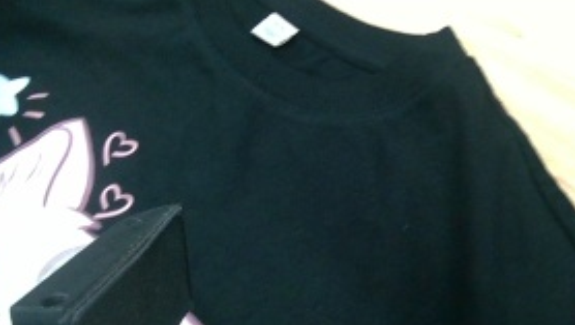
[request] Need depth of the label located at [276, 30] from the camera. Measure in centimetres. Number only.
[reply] 21.1
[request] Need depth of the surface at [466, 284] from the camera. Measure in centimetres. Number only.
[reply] 15.0
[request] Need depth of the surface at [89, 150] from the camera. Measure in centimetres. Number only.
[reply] 19.8
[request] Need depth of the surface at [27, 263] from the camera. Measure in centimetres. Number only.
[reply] 18.0
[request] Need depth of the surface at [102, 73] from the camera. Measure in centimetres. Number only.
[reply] 21.4
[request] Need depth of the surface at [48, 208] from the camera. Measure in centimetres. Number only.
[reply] 18.9
